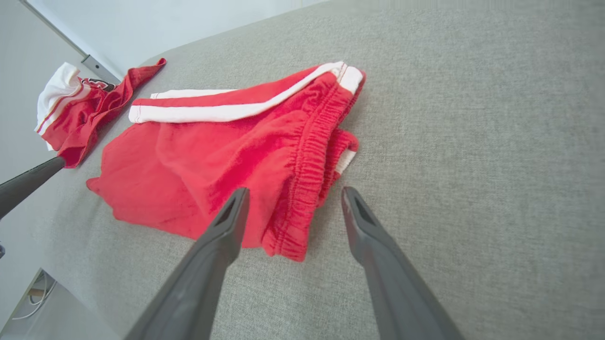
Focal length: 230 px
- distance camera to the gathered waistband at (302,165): 12.9cm
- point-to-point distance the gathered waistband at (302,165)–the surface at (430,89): 11.0cm
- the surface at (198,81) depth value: 30.5cm
